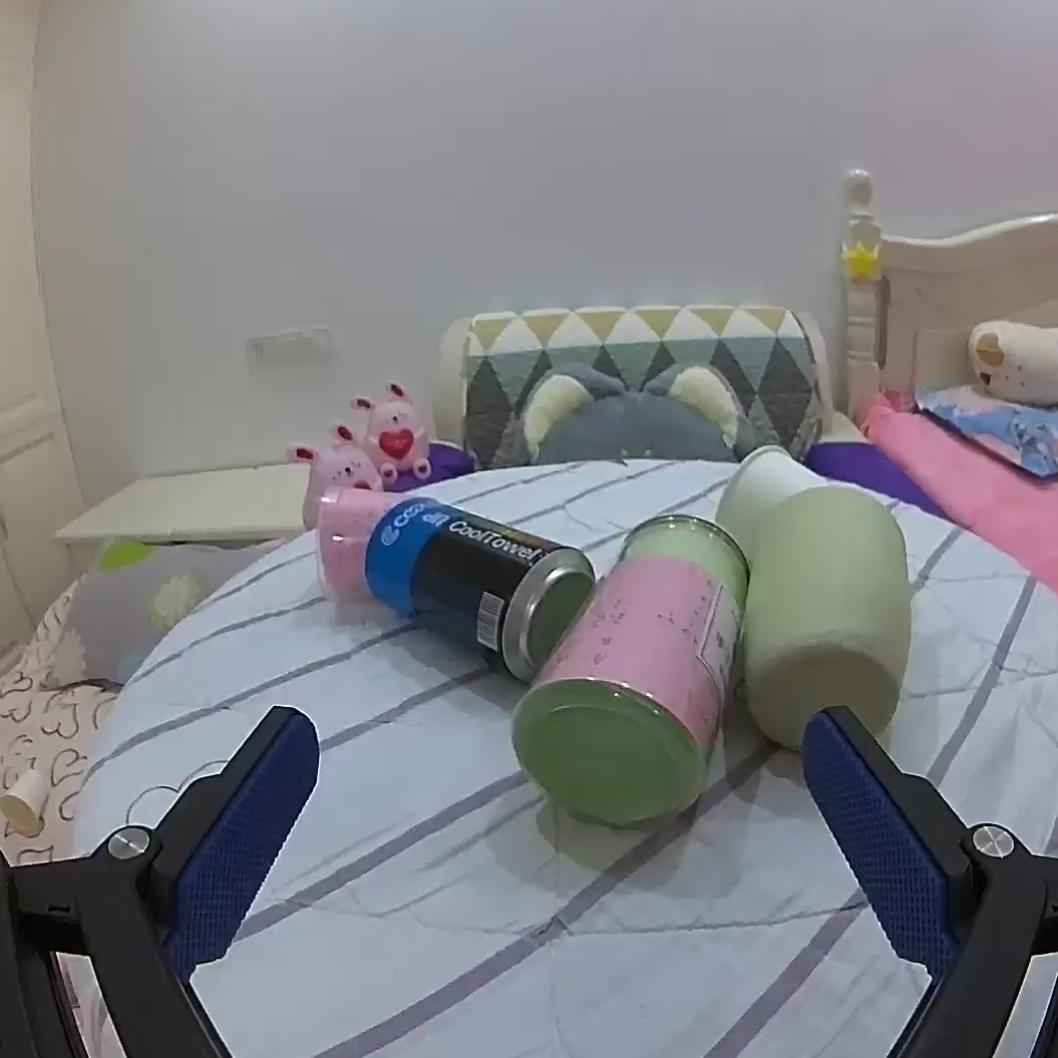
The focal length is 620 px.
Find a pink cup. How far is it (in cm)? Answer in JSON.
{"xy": [349, 513], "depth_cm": 33.3}
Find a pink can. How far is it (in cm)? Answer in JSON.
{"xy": [617, 726], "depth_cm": 18.1}
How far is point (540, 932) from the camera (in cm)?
16.2
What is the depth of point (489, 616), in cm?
26.2
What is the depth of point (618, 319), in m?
1.130
